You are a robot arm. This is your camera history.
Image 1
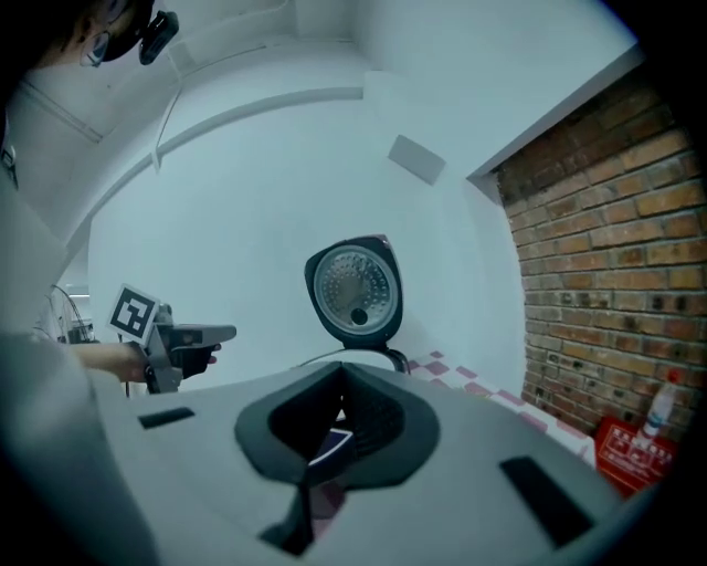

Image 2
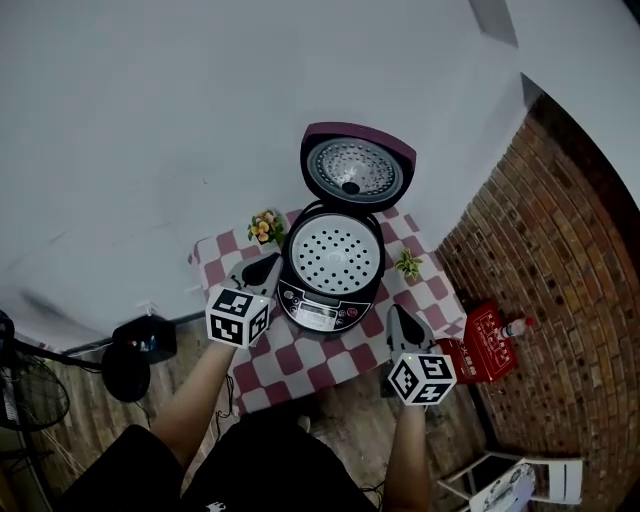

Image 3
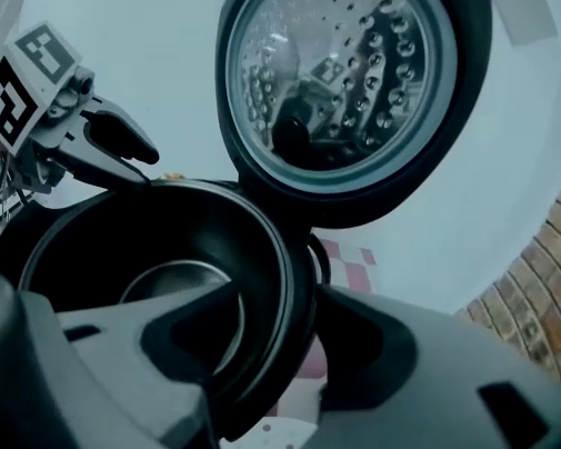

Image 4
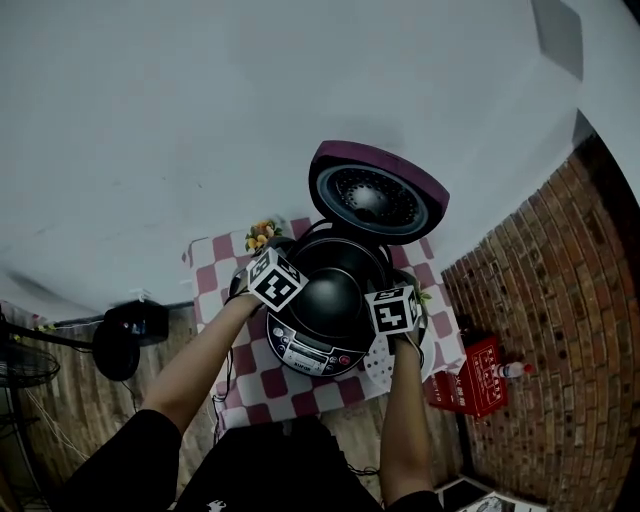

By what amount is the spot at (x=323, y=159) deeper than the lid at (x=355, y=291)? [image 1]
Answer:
19.3cm
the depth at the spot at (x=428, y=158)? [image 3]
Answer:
7.5cm
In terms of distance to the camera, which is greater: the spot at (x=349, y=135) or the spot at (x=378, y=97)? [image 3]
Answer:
the spot at (x=349, y=135)
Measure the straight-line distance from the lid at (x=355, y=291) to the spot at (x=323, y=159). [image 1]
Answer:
59.0cm
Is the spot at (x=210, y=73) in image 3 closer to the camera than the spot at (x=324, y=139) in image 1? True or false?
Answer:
true
